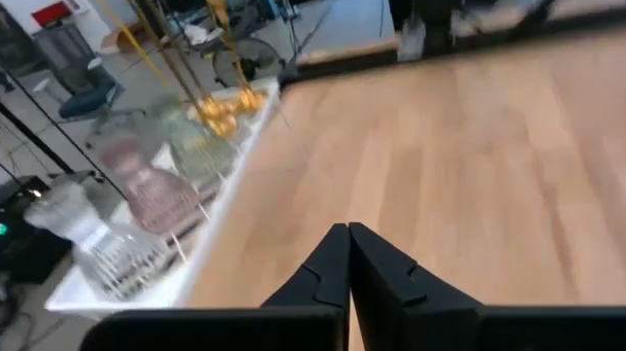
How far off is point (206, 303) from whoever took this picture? 42 cm
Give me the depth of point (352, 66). 78 cm
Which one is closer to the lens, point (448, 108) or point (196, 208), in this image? Point (196, 208)
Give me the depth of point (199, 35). 463 cm
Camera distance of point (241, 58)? 257 cm
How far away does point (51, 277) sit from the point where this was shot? 200 cm
